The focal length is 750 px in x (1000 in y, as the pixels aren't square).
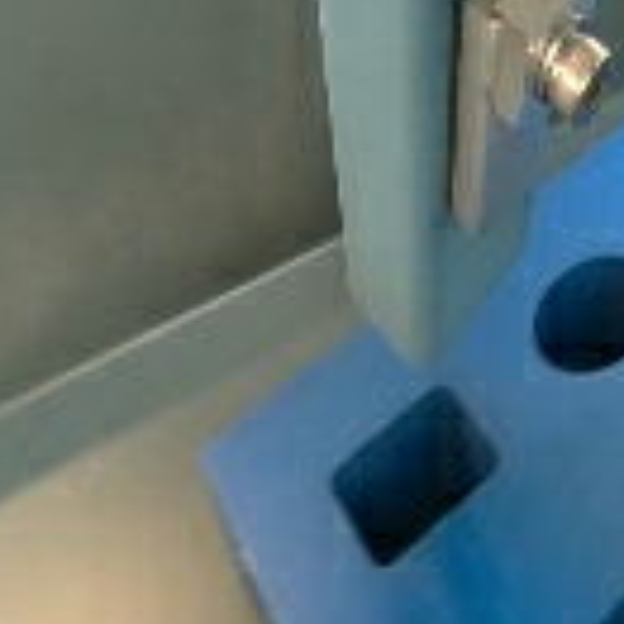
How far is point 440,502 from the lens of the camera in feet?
0.817

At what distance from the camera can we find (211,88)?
30.0cm

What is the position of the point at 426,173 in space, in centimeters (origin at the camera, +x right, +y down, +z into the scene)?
(2.0, -1.8, 13.0)

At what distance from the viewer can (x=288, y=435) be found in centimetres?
22.5

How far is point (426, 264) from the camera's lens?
147 mm

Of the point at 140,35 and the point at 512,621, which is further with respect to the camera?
the point at 140,35

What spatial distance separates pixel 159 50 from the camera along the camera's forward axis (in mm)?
289

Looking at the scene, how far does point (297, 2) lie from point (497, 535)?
0.181m

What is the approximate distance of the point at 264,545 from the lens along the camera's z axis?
0.207 meters

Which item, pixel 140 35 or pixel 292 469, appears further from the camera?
pixel 140 35

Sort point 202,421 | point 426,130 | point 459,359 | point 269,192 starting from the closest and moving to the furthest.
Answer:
point 426,130
point 459,359
point 202,421
point 269,192

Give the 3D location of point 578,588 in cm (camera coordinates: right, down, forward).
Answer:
(6.7, 5.2, 18.3)

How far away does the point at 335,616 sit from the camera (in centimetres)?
19.3

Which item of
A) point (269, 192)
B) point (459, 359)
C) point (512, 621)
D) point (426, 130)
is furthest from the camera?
point (269, 192)

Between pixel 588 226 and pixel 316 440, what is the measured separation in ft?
0.354

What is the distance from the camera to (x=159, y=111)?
0.297 metres

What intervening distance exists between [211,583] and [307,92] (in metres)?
0.151

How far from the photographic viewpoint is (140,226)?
1.017 ft

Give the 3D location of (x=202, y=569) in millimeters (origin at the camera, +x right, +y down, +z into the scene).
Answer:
(-37, 66, 265)

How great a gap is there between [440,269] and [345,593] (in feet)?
0.255

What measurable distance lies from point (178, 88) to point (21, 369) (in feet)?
0.352

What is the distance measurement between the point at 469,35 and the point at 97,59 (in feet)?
0.679

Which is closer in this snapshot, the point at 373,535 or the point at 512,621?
the point at 512,621
